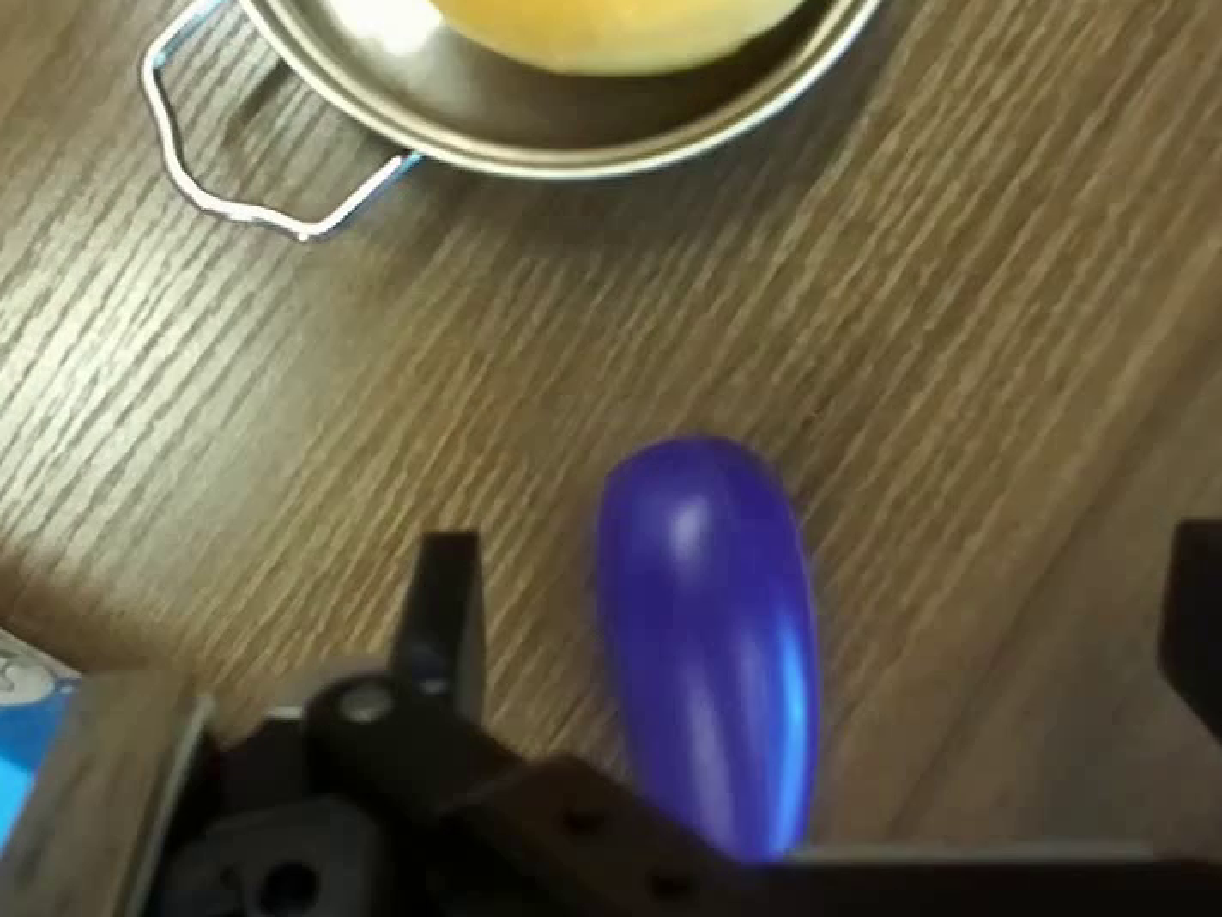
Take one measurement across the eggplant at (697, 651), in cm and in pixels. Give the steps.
Physical span ~ 3.4 cm
Opposite edges: (602, 662), (817, 638)
Span in pixels = sqrt((817 - 602)**2 + (662 - 638)**2) = 216 px
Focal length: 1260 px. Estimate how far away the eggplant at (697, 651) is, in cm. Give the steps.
Distance = focal length * physical span / span in pixels = 1260 * 3.4 / 216 = 19.8 cm
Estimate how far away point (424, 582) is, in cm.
14.0
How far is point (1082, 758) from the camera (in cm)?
21.3
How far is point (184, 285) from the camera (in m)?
0.204
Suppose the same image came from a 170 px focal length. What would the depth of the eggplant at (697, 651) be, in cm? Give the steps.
Distance = focal length * physical span / span in pixels = 170 * 3.4 / 216 = 2.7 cm
